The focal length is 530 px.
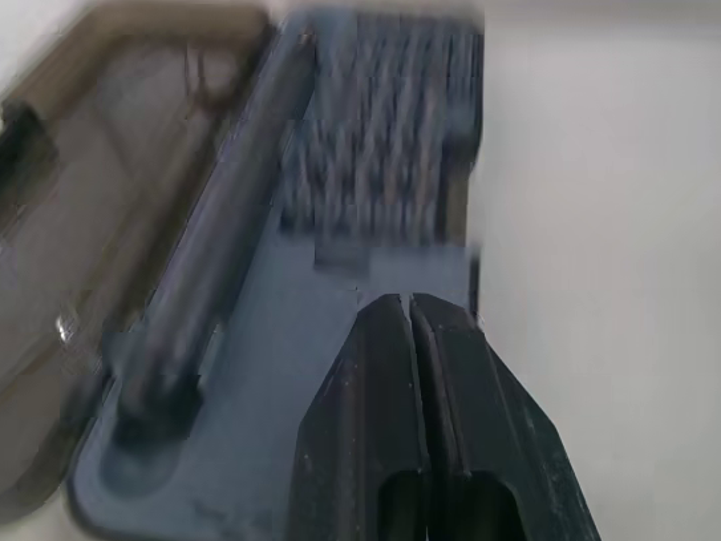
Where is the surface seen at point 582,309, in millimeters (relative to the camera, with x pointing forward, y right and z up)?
(140, 59, -10)

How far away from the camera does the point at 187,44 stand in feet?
0.72

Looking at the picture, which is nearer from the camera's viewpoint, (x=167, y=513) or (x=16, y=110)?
(x=167, y=513)

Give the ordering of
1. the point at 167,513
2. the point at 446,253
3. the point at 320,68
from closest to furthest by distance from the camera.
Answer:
the point at 167,513 < the point at 446,253 < the point at 320,68

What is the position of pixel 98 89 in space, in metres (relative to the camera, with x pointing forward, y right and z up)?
(0.203, -0.103, 0.071)

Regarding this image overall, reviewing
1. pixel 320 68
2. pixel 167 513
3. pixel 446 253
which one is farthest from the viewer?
pixel 320 68

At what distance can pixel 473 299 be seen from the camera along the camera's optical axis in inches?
4.92

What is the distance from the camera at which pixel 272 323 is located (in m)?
0.12

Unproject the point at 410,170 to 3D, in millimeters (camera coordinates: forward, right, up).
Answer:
(147, 14, 28)

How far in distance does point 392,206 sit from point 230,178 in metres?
0.04

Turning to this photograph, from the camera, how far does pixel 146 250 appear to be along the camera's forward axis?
0.509 ft

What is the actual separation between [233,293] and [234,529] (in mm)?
51

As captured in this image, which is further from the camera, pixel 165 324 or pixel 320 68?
pixel 320 68

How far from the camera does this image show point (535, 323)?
13.8 centimetres

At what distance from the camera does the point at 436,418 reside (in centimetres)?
6.2

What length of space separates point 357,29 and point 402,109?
0.159ft

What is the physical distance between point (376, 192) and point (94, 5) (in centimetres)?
17.5

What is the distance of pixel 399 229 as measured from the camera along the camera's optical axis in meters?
0.14

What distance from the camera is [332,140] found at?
0.15m

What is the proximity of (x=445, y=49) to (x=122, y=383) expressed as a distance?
0.493ft

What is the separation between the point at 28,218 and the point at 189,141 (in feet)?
0.19

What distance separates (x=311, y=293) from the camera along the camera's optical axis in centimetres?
12.5

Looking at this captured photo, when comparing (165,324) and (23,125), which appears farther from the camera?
(23,125)
